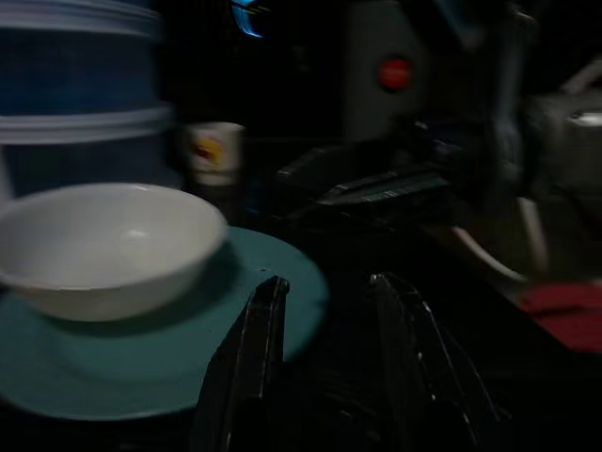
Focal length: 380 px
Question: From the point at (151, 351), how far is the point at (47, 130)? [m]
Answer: 0.267

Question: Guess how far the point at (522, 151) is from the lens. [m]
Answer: 0.201

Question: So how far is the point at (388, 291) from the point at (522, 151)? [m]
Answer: 0.149

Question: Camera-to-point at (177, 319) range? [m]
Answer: 0.252

